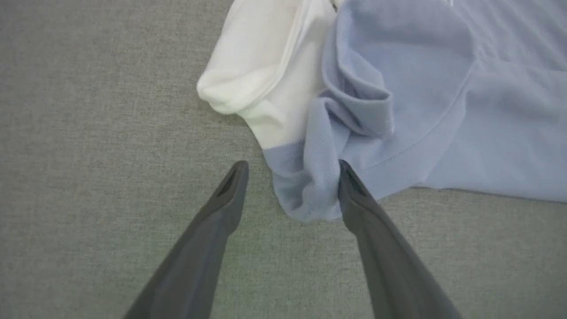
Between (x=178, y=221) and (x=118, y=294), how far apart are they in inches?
1.88

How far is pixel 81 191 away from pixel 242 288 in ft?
0.335

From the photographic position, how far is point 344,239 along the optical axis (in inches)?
4.95

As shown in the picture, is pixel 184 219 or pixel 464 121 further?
pixel 464 121

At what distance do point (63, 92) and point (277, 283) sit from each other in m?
0.168

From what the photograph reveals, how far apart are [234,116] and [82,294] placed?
0.125m

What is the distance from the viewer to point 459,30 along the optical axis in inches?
5.01

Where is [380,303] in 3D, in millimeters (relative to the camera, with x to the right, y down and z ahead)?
(27, 42, 58)

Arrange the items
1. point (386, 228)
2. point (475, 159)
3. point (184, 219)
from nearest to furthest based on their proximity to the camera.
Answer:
point (386, 228) < point (184, 219) < point (475, 159)

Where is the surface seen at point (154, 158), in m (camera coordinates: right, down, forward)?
(-0.073, 0.004, 0.121)

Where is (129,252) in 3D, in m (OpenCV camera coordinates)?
(-0.081, 0.053, 0.111)

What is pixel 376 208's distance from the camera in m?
0.075

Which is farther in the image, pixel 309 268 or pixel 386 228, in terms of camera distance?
pixel 309 268

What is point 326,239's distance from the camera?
0.125 meters

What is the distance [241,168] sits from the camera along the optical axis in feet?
0.329

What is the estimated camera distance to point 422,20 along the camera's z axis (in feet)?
0.416

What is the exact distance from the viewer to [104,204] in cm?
11.3

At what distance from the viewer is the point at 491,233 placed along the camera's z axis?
0.450 ft

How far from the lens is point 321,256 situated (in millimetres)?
123

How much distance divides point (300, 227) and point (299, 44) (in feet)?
0.344

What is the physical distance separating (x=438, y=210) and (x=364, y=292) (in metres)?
0.069

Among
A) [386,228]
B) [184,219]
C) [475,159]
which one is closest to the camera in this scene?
[386,228]

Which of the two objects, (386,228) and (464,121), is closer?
(386,228)
